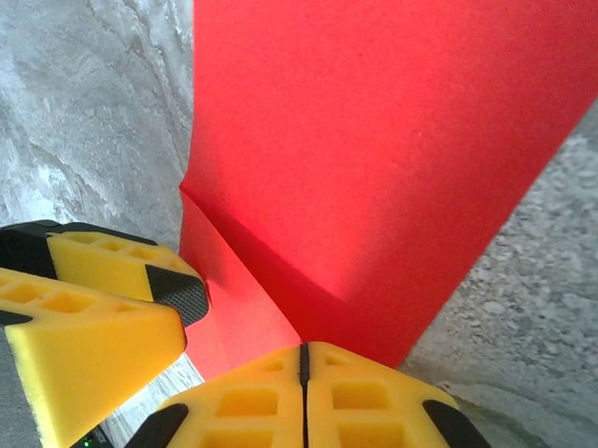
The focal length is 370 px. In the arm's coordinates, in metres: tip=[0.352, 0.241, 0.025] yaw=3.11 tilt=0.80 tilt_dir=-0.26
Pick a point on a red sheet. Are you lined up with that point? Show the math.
Red sheet: pixel (392, 140)
Spot straight below the gripper: (332, 343)
Gap right in the image ~ 0.017 m
Gap up in the image ~ 0.055 m
Image right, in the arm's axes = (cos(yaw), sin(yaw)) = (cos(3.11), sin(3.11)) = (-1.000, 0.032)
Image up, in the arm's axes = (-sin(yaw), cos(yaw)) = (-0.032, -1.000)
Move = gap right * image right + gap up * image up = 0.017 * (-1.000, 0.032) + 0.055 * (-0.032, -1.000) = (-0.019, -0.054) m
Target = tip + move = (0.352, 0.241) + (-0.019, -0.054) = (0.333, 0.187) m
Length of the move = sqrt((-0.019)**2 + (-0.054)**2) = 0.057 m
Lined up (within 0.02 m)? 0.057 >= 0.02, so no
